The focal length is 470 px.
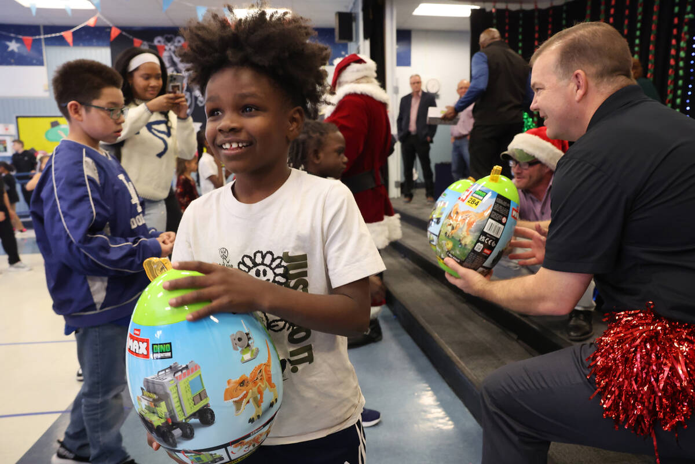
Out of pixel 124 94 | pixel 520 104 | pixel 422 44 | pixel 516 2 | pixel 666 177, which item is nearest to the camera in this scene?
pixel 666 177

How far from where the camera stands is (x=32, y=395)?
2547 mm

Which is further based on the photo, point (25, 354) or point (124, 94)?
point (25, 354)

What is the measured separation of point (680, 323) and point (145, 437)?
6.91ft

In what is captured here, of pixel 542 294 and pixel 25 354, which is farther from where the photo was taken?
pixel 25 354

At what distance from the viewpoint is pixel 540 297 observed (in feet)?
4.15

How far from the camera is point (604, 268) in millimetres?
1164

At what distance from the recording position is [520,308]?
52.6 inches

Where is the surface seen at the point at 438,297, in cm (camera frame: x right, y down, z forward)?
(67, 48, 341)

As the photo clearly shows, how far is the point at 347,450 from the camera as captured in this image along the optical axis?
0.96 meters

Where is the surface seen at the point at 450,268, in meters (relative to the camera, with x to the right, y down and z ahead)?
(0.35, 0.12, 1.59)

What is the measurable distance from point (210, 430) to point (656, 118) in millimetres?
1234

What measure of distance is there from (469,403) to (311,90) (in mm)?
1699

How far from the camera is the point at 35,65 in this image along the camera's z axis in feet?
33.6

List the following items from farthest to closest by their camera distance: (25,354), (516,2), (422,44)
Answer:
(422,44), (516,2), (25,354)

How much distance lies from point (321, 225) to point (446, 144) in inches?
385

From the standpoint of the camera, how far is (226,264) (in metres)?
0.95

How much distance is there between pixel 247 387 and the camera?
76cm

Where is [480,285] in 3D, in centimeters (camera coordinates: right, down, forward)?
(42, 17, 149)

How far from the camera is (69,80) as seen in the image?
5.47 feet

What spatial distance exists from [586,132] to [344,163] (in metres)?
1.28

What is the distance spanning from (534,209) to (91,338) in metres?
2.08

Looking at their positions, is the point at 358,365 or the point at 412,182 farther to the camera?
the point at 412,182
